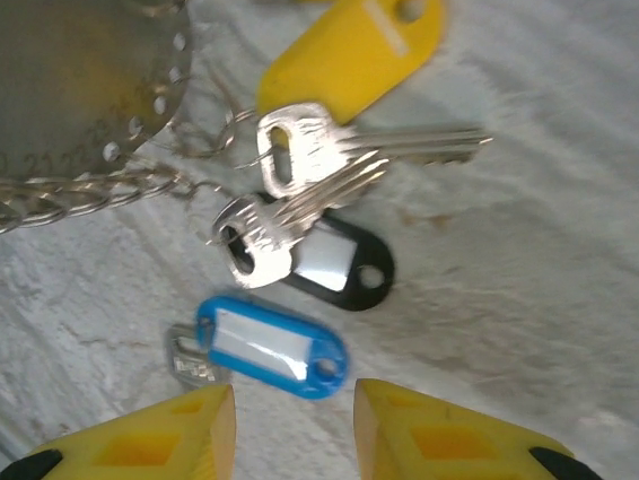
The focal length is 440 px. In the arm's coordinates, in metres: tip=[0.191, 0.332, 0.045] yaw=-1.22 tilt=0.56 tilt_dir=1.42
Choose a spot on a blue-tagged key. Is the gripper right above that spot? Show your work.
Blue-tagged key: at (287, 351)
Where the gripper would land: (343, 352)
Gap right in the image: about -0.017 m
Gap up in the image: about -0.002 m
Image right, in the arm's axes = (cos(yaw), sin(yaw)) = (cos(-1.22), sin(-1.22)) = (0.344, -0.939)
Image up, in the arm's axes = (-sin(yaw), cos(yaw)) = (0.939, 0.344)
Move = gap right * image right + gap up * image up = -0.017 * (0.344, -0.939) + (-0.002) * (0.939, 0.344) = (-0.008, 0.015) m
Target = tip + move = (0.191, 0.332) + (-0.008, 0.015) = (0.183, 0.347) m
Distance to move = sqrt((-0.008)^2 + 0.015^2) = 0.017 m
Lined up (within 0.02 m)? 0.017 < 0.02, so yes
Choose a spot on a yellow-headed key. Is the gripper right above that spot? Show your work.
Yellow-headed key: at (368, 43)
Where the gripper would land: (343, 352)
Gap right in the image: about 0.007 m
Gap up in the image: about 0.075 m
Image right, in the arm's axes = (cos(yaw), sin(yaw)) = (cos(-1.22), sin(-1.22)) = (0.344, -0.939)
Image up, in the arm's axes = (-sin(yaw), cos(yaw)) = (0.939, 0.344)
Move = gap right * image right + gap up * image up = 0.007 * (0.344, -0.939) + 0.075 * (0.939, 0.344) = (0.073, 0.019) m
Target = tip + move = (0.191, 0.332) + (0.073, 0.019) = (0.264, 0.351) m
Distance to move = sqrt(0.073^2 + 0.019^2) = 0.075 m
Lined up (within 0.02 m)? 0.075 >= 0.02, so no
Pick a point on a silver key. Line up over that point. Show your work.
Silver key: at (257, 233)
Where the gripper would land: (343, 352)
Gap right in the image: about -0.025 m
Gap up in the image: about 0.031 m
Image right, in the arm's axes = (cos(yaw), sin(yaw)) = (cos(-1.22), sin(-1.22)) = (0.344, -0.939)
Image up, in the arm's axes = (-sin(yaw), cos(yaw)) = (0.939, 0.344)
Move = gap right * image right + gap up * image up = -0.025 * (0.344, -0.939) + 0.031 * (0.939, 0.344) = (0.021, 0.034) m
Target = tip + move = (0.191, 0.332) + (0.021, 0.034) = (0.212, 0.366) m
Distance to move = sqrt(0.021^2 + 0.034^2) = 0.040 m
Lined up to begin with (within 0.02 m)? 0.040 >= 0.02, so no
